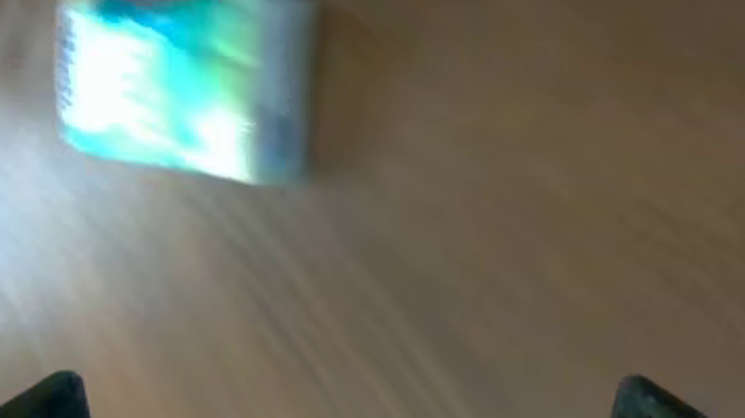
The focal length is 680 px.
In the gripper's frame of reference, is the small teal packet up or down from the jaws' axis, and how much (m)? Up: 0.018 metres.
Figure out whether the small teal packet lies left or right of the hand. Left.
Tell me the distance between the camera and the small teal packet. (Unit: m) 0.183 metres.
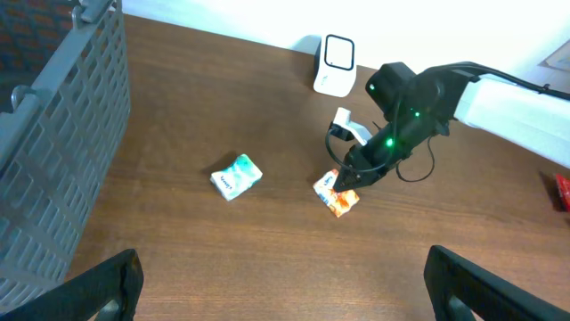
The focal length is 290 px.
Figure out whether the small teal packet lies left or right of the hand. Left.
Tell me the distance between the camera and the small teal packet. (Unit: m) 0.485 metres.
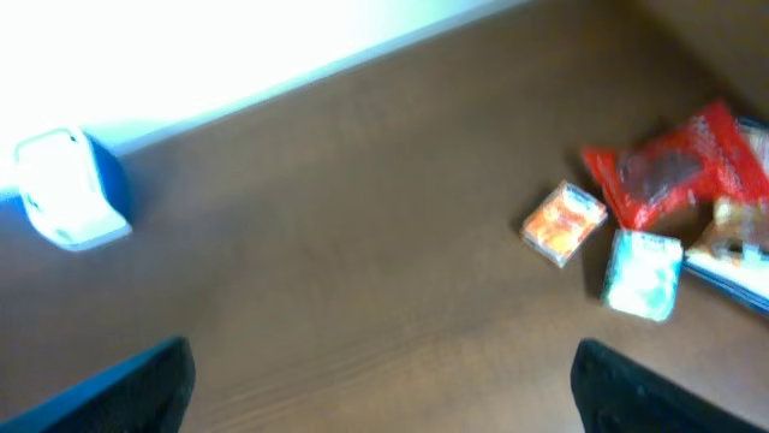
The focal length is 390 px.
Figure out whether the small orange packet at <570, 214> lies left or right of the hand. Right.
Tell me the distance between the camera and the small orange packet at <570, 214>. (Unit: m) 0.416 metres.
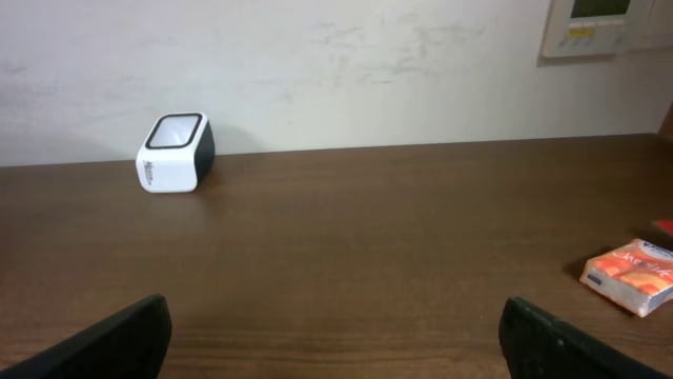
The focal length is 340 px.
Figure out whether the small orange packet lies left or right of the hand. Right.
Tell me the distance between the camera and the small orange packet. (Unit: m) 0.292 metres.
